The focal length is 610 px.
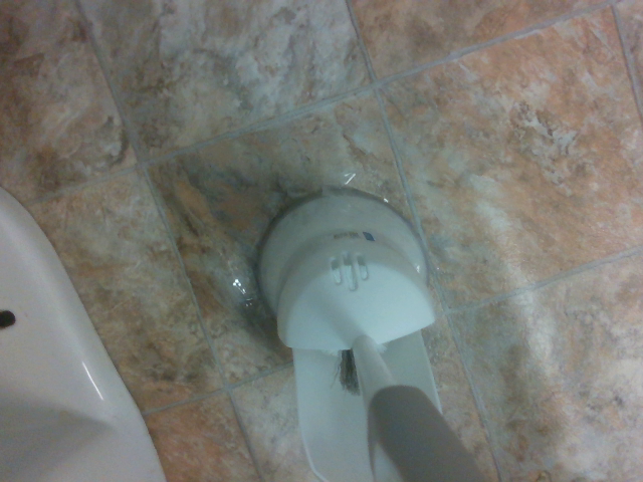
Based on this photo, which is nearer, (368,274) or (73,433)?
(368,274)

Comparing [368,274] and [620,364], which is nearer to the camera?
[368,274]

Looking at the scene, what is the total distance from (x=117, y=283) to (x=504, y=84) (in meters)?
0.34

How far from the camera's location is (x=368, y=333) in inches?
12.57

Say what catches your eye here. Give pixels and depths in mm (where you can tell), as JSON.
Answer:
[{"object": "handle", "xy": [408, 437]}, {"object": "tiled floor", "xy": [522, 151], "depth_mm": 477}, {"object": "brush holder", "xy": [341, 280], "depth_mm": 336}]

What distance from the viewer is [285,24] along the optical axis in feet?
1.51

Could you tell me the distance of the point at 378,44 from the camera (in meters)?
0.46

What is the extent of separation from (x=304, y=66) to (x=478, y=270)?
0.21 meters

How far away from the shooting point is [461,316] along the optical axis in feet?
1.65

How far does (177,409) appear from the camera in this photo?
1.674 feet

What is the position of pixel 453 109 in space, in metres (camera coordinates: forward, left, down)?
(0.470, -0.100, -0.096)

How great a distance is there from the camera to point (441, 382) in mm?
511

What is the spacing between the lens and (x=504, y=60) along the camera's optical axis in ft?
1.52

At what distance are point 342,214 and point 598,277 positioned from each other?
0.22 metres

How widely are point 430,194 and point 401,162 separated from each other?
0.04 meters

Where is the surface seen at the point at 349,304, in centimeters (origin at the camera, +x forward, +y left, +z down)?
(32.7, -1.4, 3.8)

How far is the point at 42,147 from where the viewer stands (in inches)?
18.71

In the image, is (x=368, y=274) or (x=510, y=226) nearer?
(x=368, y=274)
